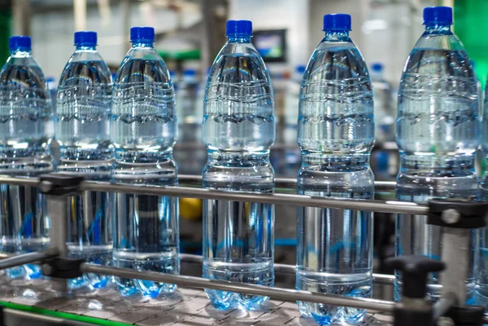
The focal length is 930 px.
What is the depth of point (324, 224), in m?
1.03
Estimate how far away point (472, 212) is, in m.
0.87
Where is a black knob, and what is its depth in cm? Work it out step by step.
Location: (415, 273)
Opposite edges: (386, 263), (442, 270)
Apparent size = sqrt((442 - 386)^2 + (270 - 263)^2) = 56 px
Real size ≈ 5.1 cm
Distance from the camera = focal length * real size / apparent size = 930 * 5.1 / 56 = 84.7 cm
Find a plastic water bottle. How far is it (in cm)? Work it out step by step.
Location: (436, 136)
Opposite edges: (429, 297), (443, 6)
Apparent size = sqrt((443 - 429)^2 + (297 - 6)^2) = 291 px
Real size ≈ 31.5 cm
Distance from the camera = focal length * real size / apparent size = 930 * 31.5 / 291 = 100.7 cm
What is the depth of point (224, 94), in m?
1.09
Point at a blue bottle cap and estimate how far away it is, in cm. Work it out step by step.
Location: (437, 15)
Opposite edges: (424, 15), (451, 15)
Apparent size = 451 - 424 = 27 px
Real size ≈ 2.9 cm
Distance from the camera = focal length * real size / apparent size = 930 * 2.9 / 27 = 99.9 cm
